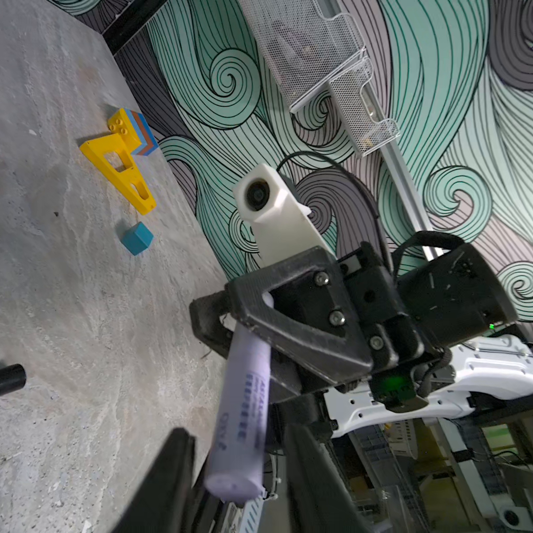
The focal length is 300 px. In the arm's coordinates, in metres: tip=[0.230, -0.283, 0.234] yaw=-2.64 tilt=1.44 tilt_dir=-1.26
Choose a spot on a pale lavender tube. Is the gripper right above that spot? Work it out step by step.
Pale lavender tube: at (244, 396)
Spot straight below the gripper: (238, 440)
Gap right in the image ≈ -0.006 m (as if seen from straight overhead; perspective puts the point's pixel right of the landing spot)
Gap up in the image ≈ 0.009 m
Image right, in the arm's axes = (cos(yaw), sin(yaw)) = (cos(-2.64), sin(-2.64)) = (-0.877, -0.481)
Image up, in the arm's axes = (-sin(yaw), cos(yaw)) = (0.481, -0.877)
Move = gap right × image right + gap up × image up = -0.006 × (-0.877, -0.481) + 0.009 × (0.481, -0.877) = (0.010, -0.005) m
Target = tip + move = (0.230, -0.283) + (0.010, -0.005) = (0.240, -0.288) m
Distance to move = √(0.010² + (-0.005)²) = 0.011 m
Lined up (within 0.02 m)? 0.011 < 0.02, so yes
